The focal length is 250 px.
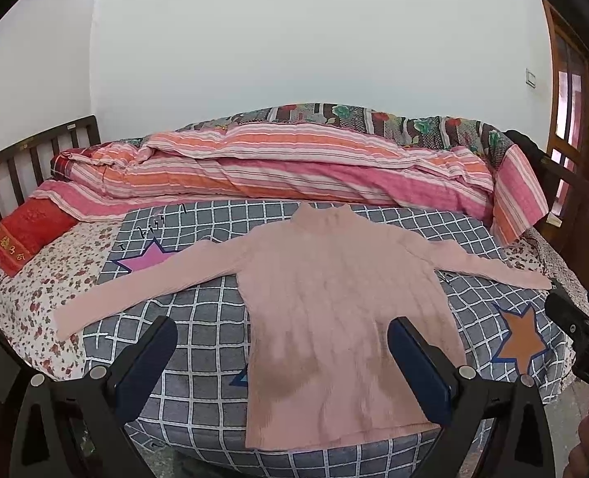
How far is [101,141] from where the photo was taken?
94.5cm

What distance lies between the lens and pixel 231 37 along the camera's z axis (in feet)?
2.218

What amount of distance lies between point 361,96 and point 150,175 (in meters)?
0.728

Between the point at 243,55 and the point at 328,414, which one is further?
the point at 243,55

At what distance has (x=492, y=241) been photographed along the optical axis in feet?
1.743

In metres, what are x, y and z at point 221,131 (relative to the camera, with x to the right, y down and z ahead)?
(-0.220, -0.331, 0.697)

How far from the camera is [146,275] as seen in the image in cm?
40.0

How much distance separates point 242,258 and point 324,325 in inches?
8.23

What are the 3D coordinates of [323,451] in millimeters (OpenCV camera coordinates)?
(38, 251, 219)

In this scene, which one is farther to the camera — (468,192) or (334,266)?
(468,192)

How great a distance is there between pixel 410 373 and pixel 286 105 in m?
0.837

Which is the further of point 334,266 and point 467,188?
point 467,188

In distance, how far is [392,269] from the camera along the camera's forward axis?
0.448m

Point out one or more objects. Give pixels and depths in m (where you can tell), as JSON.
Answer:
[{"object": "rolled striped pink quilt", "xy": [286, 170], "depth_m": 0.641}, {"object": "pink long-sleeved knit sweater", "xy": [340, 310], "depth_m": 0.360}, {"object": "grey checked blanket", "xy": [204, 322], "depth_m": 0.340}, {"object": "wooden headboard", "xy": [19, 166]}, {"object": "red pillow", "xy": [26, 232]}]

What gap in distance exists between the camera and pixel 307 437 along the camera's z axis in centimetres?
22.8

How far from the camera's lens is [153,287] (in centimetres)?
37.7

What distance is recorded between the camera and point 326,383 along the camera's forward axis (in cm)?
27.5

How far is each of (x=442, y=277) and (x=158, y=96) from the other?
115.7 centimetres
